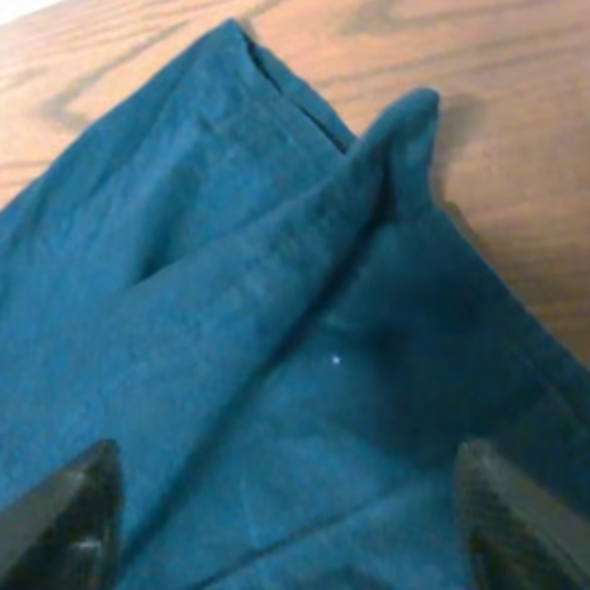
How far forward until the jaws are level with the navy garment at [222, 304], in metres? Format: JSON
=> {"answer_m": 0.134}
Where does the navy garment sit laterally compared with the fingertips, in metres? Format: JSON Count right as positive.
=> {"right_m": -0.028}
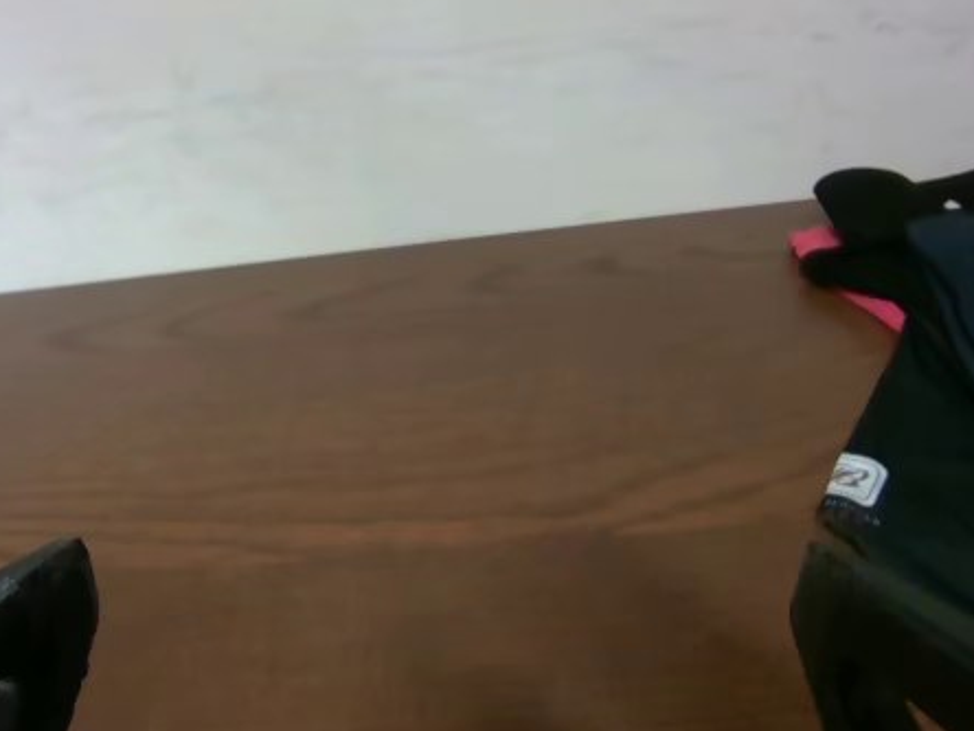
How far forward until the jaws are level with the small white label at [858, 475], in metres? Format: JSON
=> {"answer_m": 0.193}
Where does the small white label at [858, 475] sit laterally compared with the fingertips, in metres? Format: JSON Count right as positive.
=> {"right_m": 0.186}
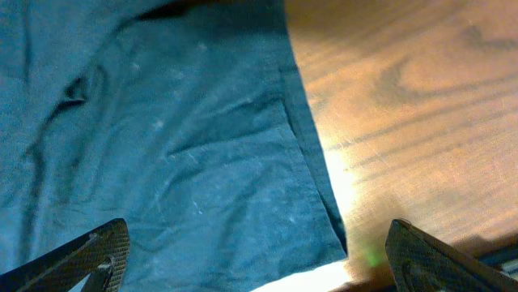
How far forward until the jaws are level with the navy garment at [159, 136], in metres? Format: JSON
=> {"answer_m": 0.152}
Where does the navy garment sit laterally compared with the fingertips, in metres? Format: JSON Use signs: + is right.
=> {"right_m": -0.091}
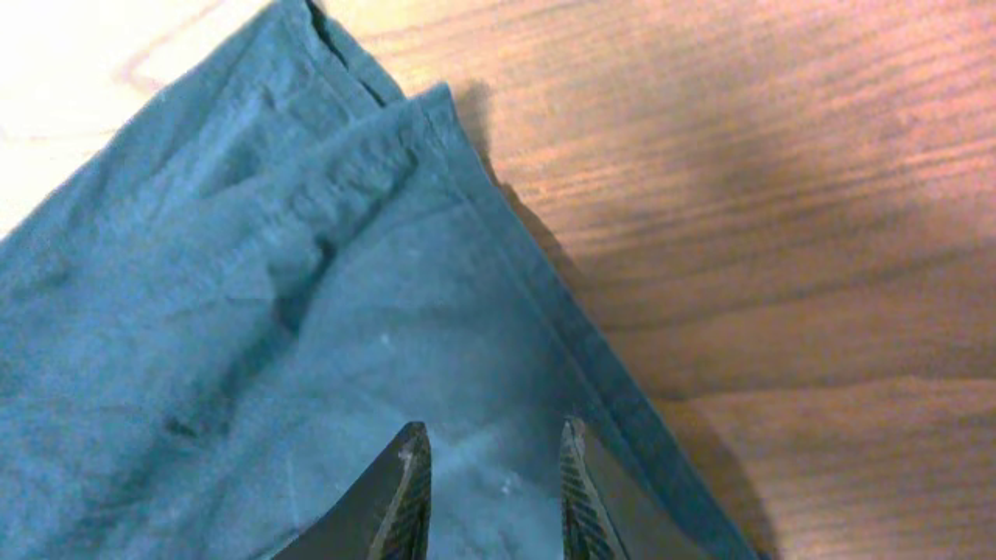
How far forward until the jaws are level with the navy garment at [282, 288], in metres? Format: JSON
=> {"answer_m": 0.124}
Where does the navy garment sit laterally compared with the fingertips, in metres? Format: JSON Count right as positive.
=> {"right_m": -0.092}
